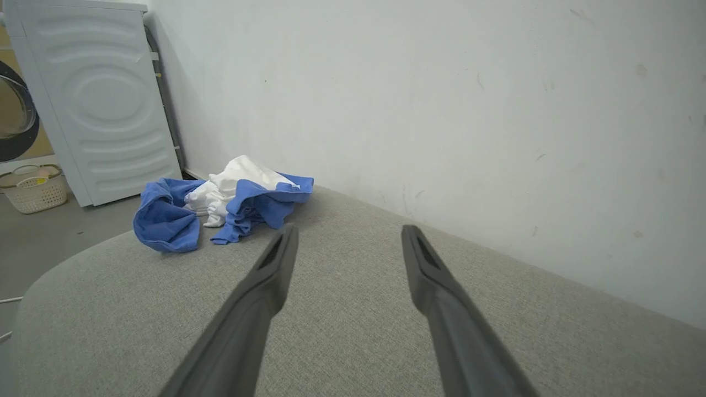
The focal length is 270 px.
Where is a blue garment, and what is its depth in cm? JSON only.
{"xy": [165, 224], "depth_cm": 39.2}
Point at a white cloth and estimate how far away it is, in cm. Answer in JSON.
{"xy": [207, 200], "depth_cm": 43.4}
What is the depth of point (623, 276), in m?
0.396
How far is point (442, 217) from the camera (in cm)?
57.9
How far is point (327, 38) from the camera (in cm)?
61.0
